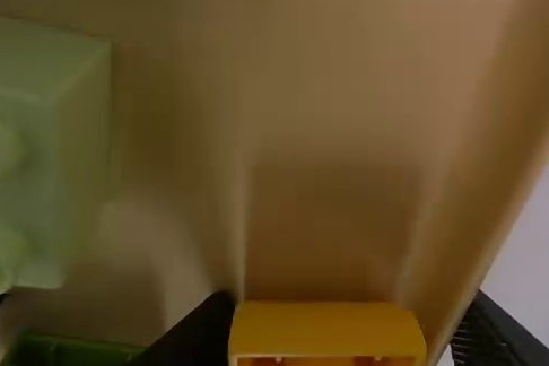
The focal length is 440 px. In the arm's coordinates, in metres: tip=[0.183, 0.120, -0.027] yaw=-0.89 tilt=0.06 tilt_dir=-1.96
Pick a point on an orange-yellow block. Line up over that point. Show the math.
Orange-yellow block: pixel (327, 329)
Going straight down, the gripper lands at: (344, 312)
Offset right in the picture ~ -0.003 m
Offset up in the picture ~ 0.015 m (measured in the arm's xy plane; from this camera angle, the point appears below the landing spot)
Picture right, in the arm's axes = (cos(yaw), sin(yaw)) = (cos(-0.89), sin(-0.89)) = (0.629, -0.777)
Picture up, in the arm's axes = (-sin(yaw), cos(yaw)) = (0.777, 0.629)
Move = offset right * picture right + offset up * picture up = -0.003 * (0.629, -0.777) + 0.015 * (0.777, 0.629) = (0.010, 0.012) m
New position = tip + move = (0.183, 0.120) + (0.010, 0.012) = (0.193, 0.132) m
Distance to move = sqrt(0.010**2 + 0.012**2) = 0.016 m
Already lined up (within 0.02 m)? 0.016 < 0.02, so yes
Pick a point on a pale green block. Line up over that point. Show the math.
Pale green block: pixel (51, 148)
Going straight down, the gripper lands at: (344, 312)
Offset right in the picture ~ -0.033 m
Offset up in the picture ~ 0.053 m
Picture right, in the arm's axes = (cos(yaw), sin(yaw)) = (cos(-0.89), sin(-0.89)) = (0.629, -0.777)
Picture up, in the arm's axes = (-sin(yaw), cos(yaw)) = (0.777, 0.629)
Move = offset right * picture right + offset up * picture up = -0.033 * (0.629, -0.777) + 0.053 * (0.777, 0.629) = (0.020, 0.059) m
New position = tip + move = (0.183, 0.120) + (0.020, 0.059) = (0.203, 0.179) m
Distance to move = sqrt(0.020**2 + 0.059**2) = 0.062 m
Already lined up (within 0.02 m)? 0.062 >= 0.02, so no
